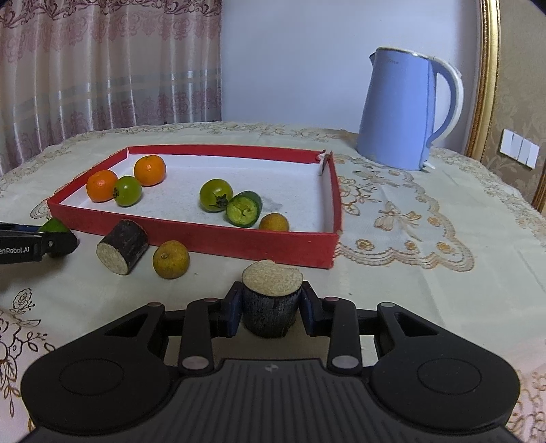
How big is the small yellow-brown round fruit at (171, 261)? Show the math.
True size ≈ 2.9 cm
Endpoints: (171, 240), (171, 279)
Size in pixels = 279 - 240 = 39 px
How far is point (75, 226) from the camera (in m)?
0.219
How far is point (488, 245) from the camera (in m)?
0.235
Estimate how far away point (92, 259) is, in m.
0.191
